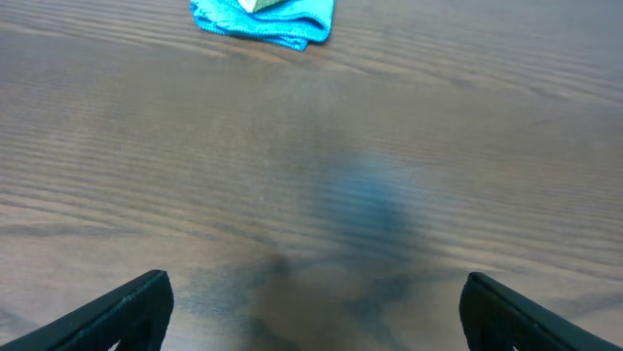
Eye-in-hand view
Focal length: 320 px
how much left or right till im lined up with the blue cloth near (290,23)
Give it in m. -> 0.023 meters left
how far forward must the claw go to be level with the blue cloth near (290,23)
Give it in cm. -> 27.4 centimeters
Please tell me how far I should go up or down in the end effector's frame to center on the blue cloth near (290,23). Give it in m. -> 0.070 meters up
